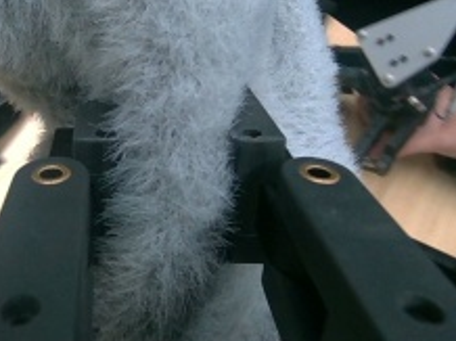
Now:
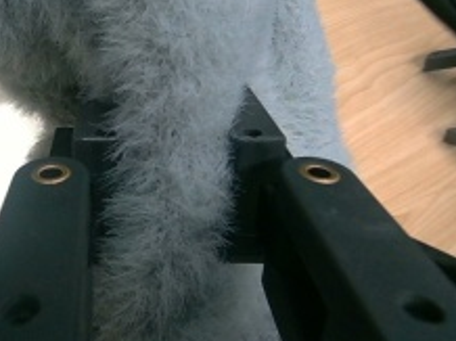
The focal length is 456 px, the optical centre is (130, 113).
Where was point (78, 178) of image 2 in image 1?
on the gripper
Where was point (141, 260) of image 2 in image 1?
moved
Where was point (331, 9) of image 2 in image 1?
hidden
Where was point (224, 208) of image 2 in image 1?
moved
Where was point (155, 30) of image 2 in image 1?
moved
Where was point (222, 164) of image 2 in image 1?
moved
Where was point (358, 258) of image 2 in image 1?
on the gripper
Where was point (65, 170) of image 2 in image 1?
on the gripper
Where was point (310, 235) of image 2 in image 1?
on the gripper
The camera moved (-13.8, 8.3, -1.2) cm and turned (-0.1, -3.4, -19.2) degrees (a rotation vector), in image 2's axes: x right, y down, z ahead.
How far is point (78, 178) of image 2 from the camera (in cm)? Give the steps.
In image 1: it moves with the camera, so can't triangulate
Estimated depth ≈ 7.6 cm
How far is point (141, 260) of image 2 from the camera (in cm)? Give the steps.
In image 1: it moved, so can't triangulate
Estimated depth ≈ 8.4 cm
